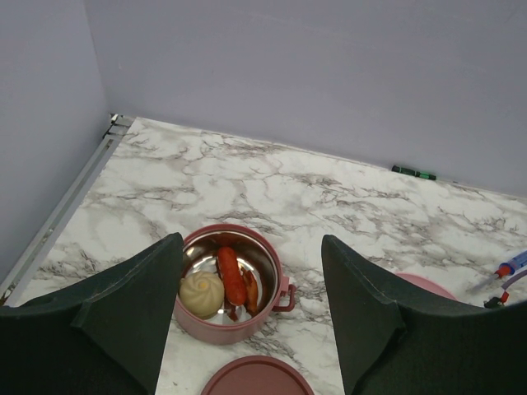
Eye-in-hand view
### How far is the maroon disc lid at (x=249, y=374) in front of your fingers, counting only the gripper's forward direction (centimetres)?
Close to 0.8 centimetres.

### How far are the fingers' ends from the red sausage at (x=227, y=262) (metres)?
Around 0.317 metres to the red sausage at (x=227, y=262).

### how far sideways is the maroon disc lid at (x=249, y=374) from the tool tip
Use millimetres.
It comes to 13 millimetres to the left.

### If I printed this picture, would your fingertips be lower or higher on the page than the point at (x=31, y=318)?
The fingertips are higher in the picture.

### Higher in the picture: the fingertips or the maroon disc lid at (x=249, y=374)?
The fingertips are higher in the picture.

